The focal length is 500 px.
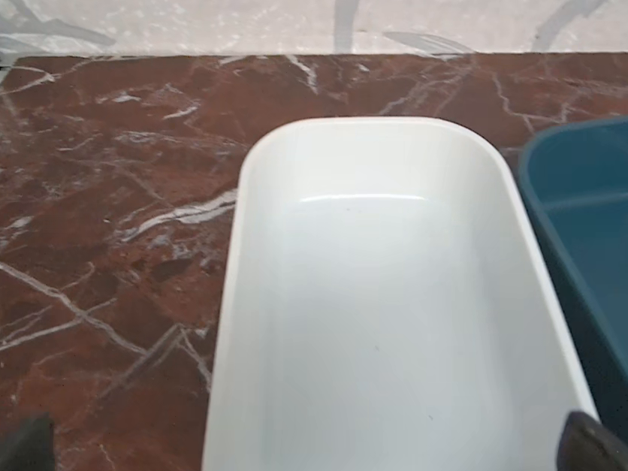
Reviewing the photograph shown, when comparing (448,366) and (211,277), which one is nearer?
(448,366)

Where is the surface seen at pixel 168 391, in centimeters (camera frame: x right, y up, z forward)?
(-8.3, -8.1, 30.3)

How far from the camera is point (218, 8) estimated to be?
0.48 metres

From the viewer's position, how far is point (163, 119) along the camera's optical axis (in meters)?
0.44

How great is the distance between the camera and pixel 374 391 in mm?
299

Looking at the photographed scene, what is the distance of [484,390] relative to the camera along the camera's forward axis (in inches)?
11.72

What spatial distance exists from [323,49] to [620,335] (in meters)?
0.35

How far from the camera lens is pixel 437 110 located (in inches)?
17.17

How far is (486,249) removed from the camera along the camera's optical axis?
0.33 meters

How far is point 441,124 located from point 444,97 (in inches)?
5.14

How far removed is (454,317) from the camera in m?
0.32

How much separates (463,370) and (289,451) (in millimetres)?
106

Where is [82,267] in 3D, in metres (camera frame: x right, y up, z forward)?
(-0.159, -0.018, 0.351)

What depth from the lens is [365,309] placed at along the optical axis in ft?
1.07

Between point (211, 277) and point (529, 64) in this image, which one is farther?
point (529, 64)

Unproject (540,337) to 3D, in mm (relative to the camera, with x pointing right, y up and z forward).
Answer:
(111, -45, 261)

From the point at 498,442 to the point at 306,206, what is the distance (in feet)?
0.59

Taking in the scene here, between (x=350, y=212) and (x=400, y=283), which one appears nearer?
(x=400, y=283)

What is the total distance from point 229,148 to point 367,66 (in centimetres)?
16.1

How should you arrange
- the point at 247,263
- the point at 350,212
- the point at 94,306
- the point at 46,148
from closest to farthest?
the point at 247,263 < the point at 94,306 < the point at 350,212 < the point at 46,148

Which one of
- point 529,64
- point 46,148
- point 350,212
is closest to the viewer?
point 350,212

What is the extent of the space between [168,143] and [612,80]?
40.4cm

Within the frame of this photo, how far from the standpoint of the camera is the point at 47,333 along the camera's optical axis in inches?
12.76
